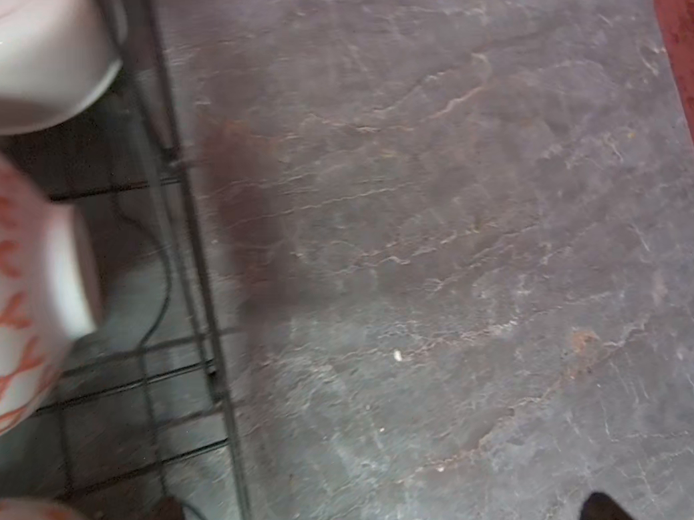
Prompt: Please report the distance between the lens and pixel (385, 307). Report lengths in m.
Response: 0.272 m

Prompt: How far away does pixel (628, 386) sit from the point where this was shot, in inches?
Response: 11.5 in

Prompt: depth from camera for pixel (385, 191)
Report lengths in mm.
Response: 288 mm

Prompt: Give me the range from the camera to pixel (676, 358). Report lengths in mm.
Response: 302 mm

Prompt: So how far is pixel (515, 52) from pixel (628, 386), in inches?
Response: 9.3 in

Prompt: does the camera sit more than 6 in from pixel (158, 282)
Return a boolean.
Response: True

